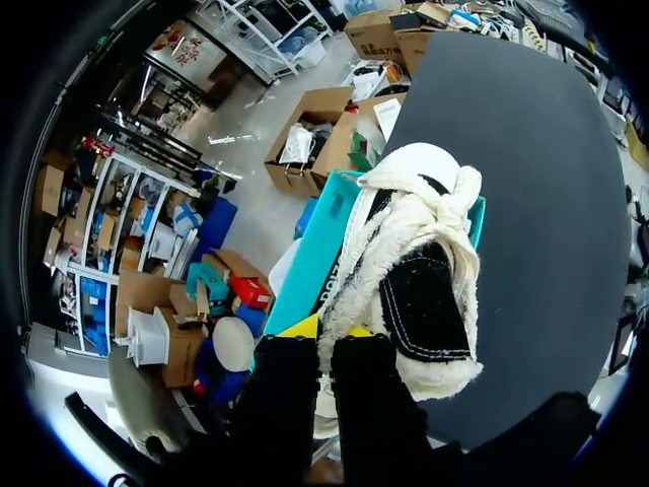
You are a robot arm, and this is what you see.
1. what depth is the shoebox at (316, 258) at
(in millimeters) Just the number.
329
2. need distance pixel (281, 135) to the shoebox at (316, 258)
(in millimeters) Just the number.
1341
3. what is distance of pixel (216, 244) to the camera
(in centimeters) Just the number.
188.2
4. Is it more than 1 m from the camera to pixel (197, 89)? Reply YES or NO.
YES
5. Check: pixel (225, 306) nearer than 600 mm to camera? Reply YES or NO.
NO
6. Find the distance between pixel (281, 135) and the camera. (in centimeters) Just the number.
138.7
